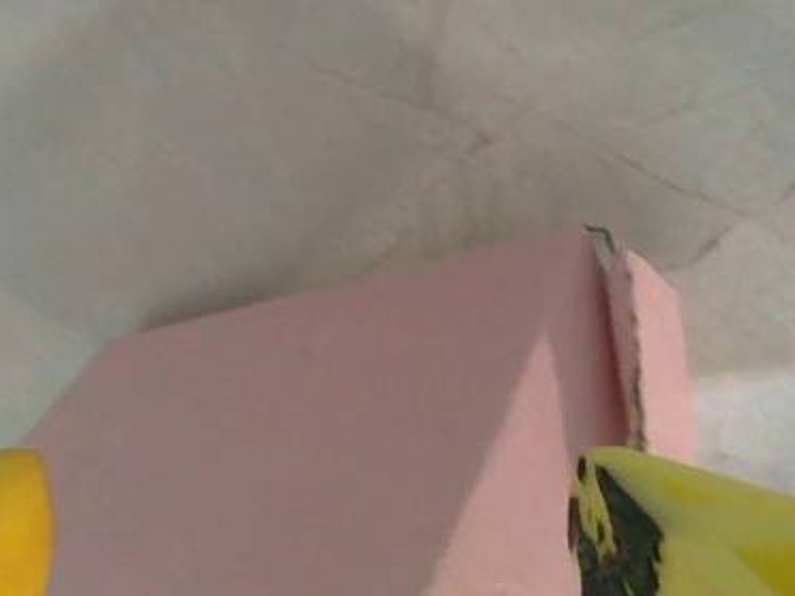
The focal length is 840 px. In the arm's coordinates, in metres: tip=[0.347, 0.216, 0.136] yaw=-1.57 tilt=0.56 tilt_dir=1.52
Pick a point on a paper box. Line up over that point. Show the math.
Paper box: pixel (311, 487)
Spot straight below the gripper: (597, 135)
Offset right in the image ≈ -0.023 m
Offset up in the image ≈ -0.045 m
Image right, in the arm's axes = (cos(yaw), sin(yaw)) = (cos(-1.57), sin(-1.57)) = (0.001, -1.000)
Image up, in the arm's axes = (-sin(yaw), cos(yaw)) = (1.000, 0.001)
Move = offset right × image right + offset up × image up = -0.023 × (0.001, -1.000) + (-0.045) × (1.000, 0.001) = (-0.045, 0.023) m
Goal = tip + move = (0.347, 0.216) + (-0.045, 0.023) = (0.302, 0.239) m
Distance to move = √((-0.045)² + 0.023²) = 0.051 m
Lined up to begin with (within 0.02 m)? 0.051 ≥ 0.02, so no
